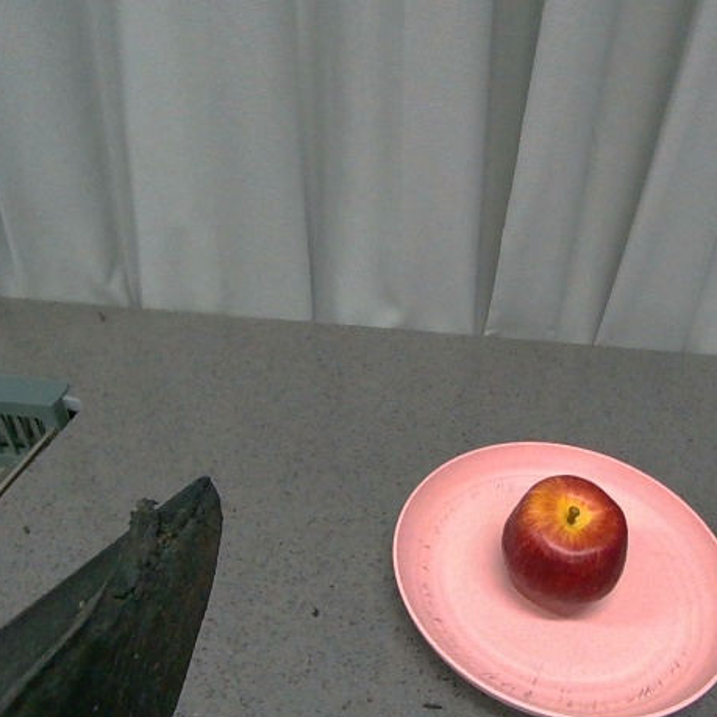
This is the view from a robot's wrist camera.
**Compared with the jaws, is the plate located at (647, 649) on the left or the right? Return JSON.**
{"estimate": "right"}

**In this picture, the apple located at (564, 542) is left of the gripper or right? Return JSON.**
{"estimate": "right"}

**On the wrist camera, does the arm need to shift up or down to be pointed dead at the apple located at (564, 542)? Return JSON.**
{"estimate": "down"}

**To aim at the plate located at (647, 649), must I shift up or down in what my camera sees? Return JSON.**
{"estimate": "down"}

